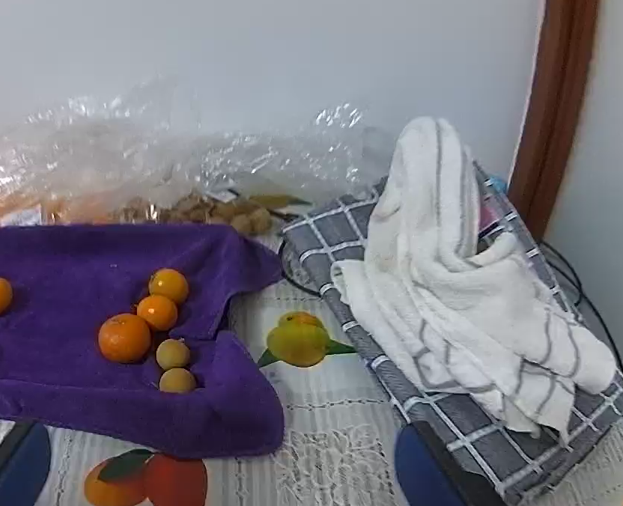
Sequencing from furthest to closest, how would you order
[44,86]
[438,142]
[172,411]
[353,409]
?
[44,86], [438,142], [353,409], [172,411]

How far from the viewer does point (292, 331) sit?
386 millimetres

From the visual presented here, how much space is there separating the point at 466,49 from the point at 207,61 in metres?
0.311

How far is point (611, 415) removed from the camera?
313mm

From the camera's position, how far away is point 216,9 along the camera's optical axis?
1.465ft

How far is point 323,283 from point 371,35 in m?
0.299

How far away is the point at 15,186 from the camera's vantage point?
0.431m

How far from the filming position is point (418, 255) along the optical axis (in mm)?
346

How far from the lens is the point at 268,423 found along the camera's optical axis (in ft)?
0.964

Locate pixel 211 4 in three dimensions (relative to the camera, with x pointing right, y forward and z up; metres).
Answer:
(-0.095, 0.441, 0.273)

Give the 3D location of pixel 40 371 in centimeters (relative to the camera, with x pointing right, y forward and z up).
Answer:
(-21.2, 31.0, -9.2)

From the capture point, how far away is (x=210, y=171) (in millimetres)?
424

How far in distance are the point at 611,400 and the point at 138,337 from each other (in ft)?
1.304

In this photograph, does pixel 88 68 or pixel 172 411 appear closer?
pixel 172 411

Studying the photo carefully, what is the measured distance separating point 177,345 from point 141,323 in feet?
0.112

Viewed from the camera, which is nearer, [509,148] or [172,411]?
[172,411]

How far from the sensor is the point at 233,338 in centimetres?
32.4

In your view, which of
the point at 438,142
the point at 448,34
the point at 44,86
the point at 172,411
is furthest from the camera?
the point at 448,34

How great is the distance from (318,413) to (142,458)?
0.426 ft

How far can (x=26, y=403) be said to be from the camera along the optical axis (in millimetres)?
267

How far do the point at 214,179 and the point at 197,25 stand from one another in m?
0.186

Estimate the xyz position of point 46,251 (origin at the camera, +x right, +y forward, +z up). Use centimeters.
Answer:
(-27.1, 42.0, 0.6)

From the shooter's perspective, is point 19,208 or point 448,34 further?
point 448,34
